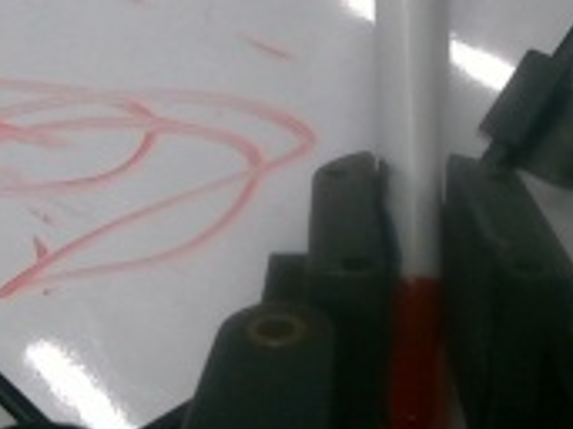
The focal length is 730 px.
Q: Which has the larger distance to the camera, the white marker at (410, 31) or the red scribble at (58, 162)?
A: red scribble
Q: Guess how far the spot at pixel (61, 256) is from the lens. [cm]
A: 13
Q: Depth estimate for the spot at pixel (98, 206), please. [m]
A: 0.13
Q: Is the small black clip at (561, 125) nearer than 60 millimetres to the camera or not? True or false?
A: False
